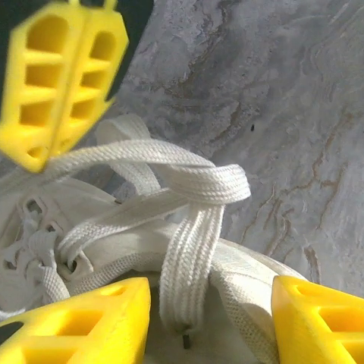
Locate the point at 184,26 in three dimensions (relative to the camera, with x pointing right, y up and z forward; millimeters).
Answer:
(3, 154, 294)

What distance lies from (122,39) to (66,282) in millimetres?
102

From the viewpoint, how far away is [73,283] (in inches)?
5.15

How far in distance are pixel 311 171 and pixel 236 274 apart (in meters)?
0.114

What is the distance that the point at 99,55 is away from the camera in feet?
0.309

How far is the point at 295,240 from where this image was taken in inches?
6.90

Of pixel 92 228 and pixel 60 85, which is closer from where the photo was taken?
pixel 60 85

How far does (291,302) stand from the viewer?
0.234 feet

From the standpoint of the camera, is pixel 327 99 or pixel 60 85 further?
pixel 327 99

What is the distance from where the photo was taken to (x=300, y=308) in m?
0.067

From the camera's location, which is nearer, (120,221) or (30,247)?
(120,221)

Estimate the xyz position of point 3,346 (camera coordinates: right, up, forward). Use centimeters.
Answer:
(-3.4, -3.2, 6.0)

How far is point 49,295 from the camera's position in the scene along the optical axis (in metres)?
0.126

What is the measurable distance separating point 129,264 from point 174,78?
194mm

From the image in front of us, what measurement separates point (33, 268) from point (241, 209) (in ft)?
0.409

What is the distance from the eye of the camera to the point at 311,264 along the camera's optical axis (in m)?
0.167

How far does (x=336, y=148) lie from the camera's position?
188 mm
